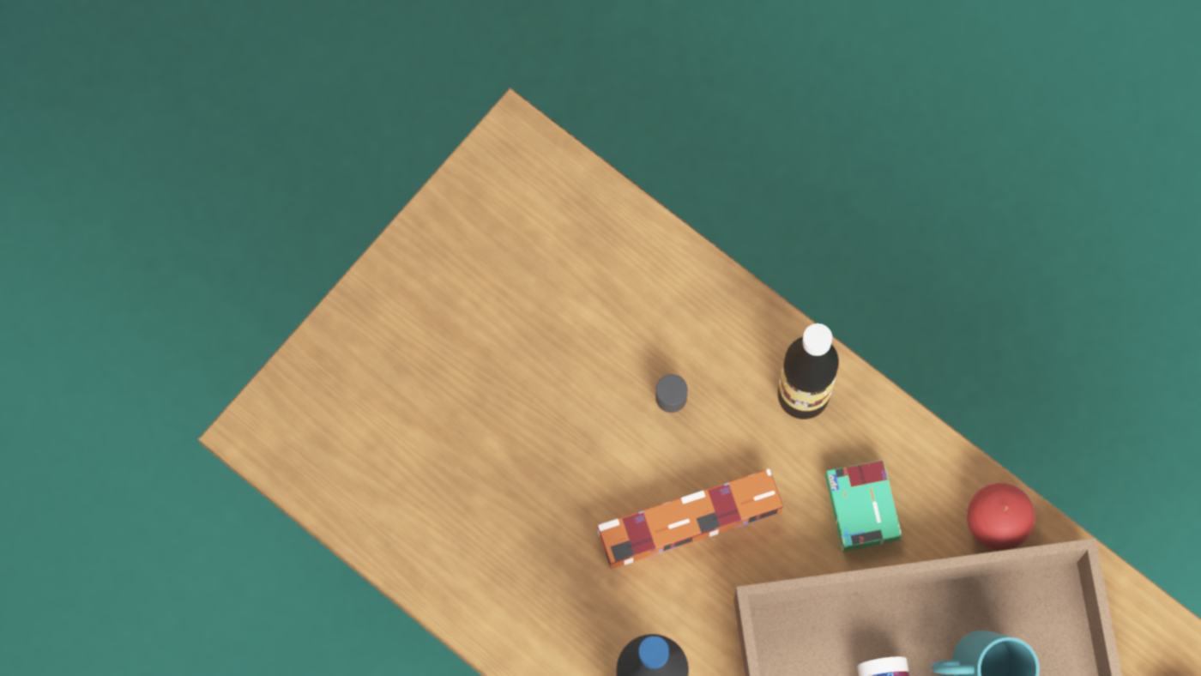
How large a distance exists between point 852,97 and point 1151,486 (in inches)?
28.27

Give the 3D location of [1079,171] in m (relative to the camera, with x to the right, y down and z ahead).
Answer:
(0.702, -0.244, 3.918)

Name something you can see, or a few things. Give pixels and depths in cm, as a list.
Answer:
- cylinder (671, 393): 303.5 cm
- box (863, 505): 300.6 cm

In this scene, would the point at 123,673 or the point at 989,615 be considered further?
the point at 123,673

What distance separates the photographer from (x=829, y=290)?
386.9 centimetres

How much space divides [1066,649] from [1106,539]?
805 millimetres

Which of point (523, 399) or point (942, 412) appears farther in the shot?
point (942, 412)

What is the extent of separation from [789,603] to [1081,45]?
4.323 feet

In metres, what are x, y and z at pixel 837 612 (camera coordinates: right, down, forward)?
(0.266, 0.308, 2.997)

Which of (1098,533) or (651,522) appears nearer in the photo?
(651,522)

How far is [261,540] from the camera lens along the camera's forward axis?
3.77 m

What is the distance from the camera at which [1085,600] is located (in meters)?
2.99

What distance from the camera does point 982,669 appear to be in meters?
2.96

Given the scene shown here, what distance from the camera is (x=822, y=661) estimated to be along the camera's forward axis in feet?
9.78

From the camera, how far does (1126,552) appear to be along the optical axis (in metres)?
3.76

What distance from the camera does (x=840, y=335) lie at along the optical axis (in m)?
3.85

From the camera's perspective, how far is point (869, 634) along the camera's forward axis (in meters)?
2.99

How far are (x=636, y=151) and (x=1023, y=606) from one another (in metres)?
1.18
